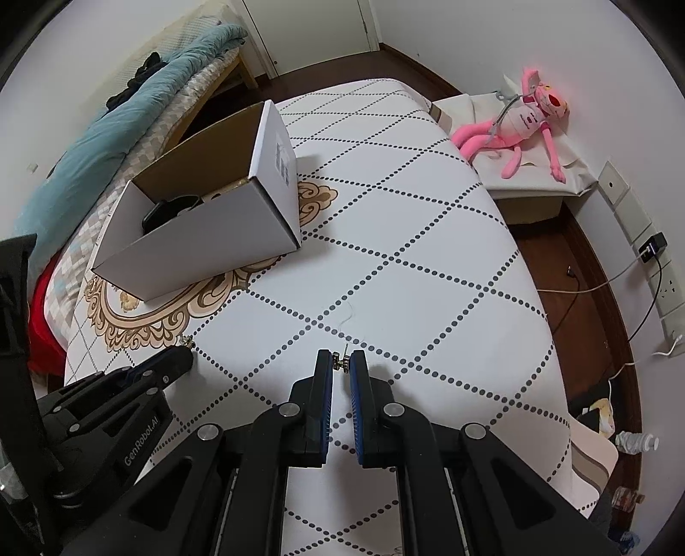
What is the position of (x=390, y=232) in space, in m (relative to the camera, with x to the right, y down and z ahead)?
(0.033, -0.039, 0.172)

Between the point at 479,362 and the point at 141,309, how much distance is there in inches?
11.23

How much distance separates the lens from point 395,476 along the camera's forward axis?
0.366 ft

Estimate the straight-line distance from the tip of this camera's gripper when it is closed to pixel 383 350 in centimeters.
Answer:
2.6

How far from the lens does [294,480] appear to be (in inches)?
4.75

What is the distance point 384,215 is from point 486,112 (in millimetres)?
701

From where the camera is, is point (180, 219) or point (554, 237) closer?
point (180, 219)

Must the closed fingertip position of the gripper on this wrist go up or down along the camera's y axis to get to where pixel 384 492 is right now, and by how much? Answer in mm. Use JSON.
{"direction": "down", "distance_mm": 70}

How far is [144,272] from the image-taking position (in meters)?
0.168

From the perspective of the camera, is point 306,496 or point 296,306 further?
point 296,306

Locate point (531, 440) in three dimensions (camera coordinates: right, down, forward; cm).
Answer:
(10.3, 8.2, 9.8)

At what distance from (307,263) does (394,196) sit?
81 millimetres

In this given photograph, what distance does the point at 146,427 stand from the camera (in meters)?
0.081

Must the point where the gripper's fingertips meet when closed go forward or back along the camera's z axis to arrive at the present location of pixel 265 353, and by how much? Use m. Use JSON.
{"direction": "forward", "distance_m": 0.029}

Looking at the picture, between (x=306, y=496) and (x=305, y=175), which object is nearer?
(x=306, y=496)

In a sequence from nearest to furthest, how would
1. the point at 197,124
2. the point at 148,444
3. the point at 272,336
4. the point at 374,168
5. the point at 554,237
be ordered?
the point at 148,444 → the point at 272,336 → the point at 374,168 → the point at 554,237 → the point at 197,124

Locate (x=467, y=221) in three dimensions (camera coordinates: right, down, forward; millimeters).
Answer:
(86, -47, 161)

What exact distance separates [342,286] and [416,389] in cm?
7.6

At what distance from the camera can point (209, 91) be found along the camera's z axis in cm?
87.2

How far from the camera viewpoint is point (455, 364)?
129 mm

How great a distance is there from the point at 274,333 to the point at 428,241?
0.115 meters

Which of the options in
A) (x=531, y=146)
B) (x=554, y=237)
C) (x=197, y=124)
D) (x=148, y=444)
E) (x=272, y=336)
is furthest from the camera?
(x=197, y=124)

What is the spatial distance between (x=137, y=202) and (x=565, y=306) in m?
0.840

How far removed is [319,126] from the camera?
253 millimetres

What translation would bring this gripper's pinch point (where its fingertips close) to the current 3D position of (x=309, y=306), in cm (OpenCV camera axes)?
(-2.1, -2.7, 3.5)

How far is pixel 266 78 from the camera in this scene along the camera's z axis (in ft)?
5.087

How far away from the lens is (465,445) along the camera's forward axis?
0.187 ft
